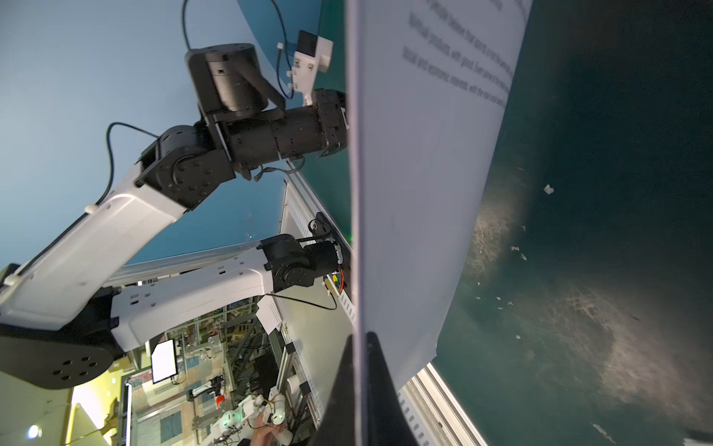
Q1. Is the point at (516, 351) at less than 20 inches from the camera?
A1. Yes.

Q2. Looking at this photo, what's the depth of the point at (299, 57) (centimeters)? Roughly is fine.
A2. Maybe 29 centimeters.

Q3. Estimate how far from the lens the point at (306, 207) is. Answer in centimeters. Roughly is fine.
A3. It's about 64 centimeters away.

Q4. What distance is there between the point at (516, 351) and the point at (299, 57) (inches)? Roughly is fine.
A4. They're about 15 inches apart.

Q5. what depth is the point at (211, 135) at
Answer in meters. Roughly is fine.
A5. It's 0.26 meters away.

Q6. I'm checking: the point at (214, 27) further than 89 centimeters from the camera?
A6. No.

